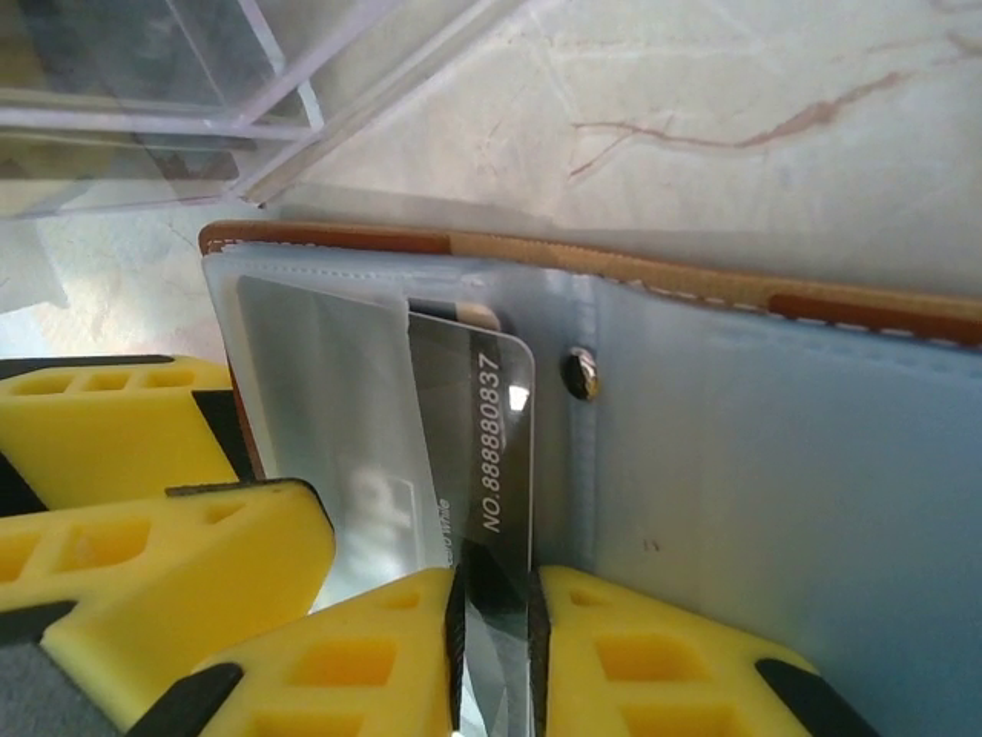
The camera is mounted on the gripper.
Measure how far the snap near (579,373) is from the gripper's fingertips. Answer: 42 mm
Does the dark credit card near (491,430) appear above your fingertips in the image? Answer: Yes
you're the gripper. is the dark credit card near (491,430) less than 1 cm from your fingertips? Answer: No
